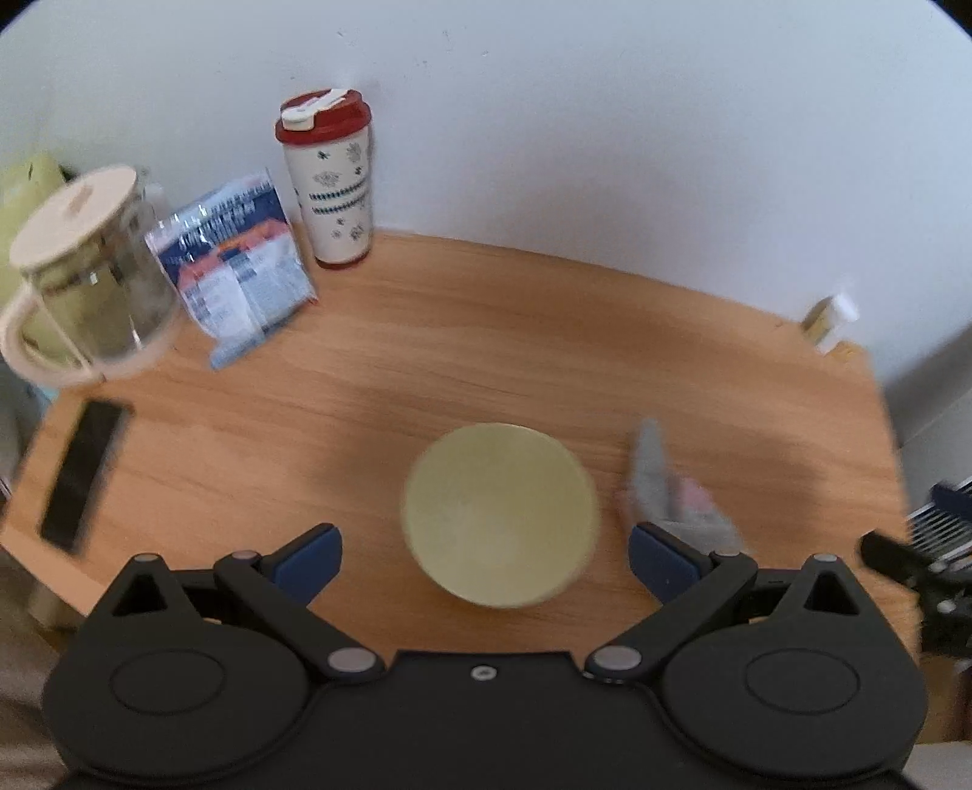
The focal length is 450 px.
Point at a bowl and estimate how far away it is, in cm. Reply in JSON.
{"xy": [500, 514], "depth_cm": 28.9}
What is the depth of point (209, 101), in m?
0.33
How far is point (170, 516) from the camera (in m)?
0.30
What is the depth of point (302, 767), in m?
0.03
